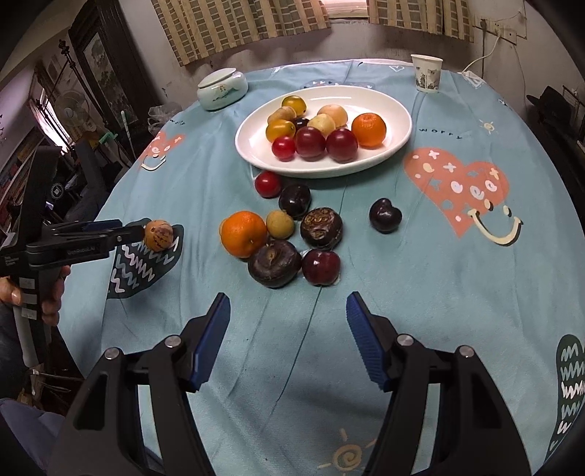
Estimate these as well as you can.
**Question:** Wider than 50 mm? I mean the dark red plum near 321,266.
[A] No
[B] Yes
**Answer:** A

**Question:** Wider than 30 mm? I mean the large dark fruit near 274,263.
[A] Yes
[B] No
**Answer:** A

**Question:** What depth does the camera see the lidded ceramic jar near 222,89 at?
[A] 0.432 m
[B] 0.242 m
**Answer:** A

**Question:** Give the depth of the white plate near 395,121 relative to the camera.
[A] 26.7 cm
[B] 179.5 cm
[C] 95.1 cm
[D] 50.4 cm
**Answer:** A

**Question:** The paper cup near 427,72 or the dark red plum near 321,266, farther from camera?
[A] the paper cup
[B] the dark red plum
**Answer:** A

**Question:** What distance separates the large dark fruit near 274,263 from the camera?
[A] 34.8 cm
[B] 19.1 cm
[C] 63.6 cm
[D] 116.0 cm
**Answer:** B

